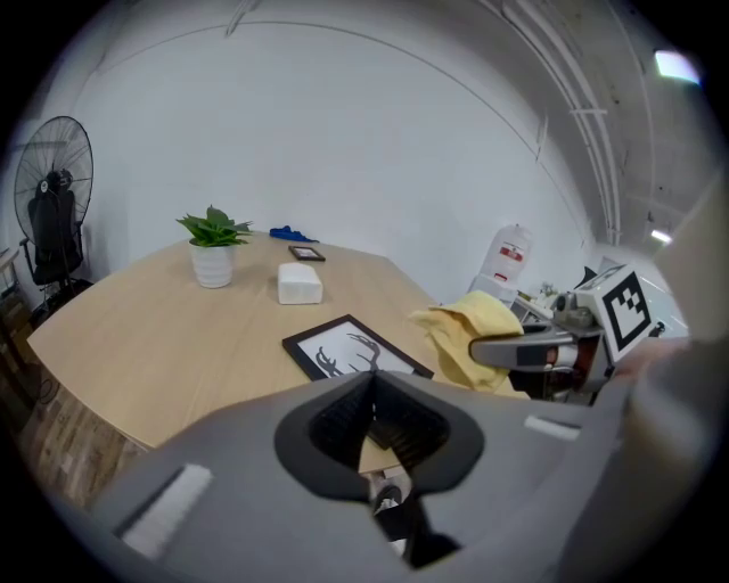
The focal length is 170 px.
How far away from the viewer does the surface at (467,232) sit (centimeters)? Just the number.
114.1
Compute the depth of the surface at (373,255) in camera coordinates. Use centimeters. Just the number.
102.0
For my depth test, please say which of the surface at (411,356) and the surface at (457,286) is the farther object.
surface at (457,286)
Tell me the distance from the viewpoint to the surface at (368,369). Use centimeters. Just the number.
24.3
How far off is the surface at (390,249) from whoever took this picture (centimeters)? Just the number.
107.7
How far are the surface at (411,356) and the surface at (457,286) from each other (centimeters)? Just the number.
123.9
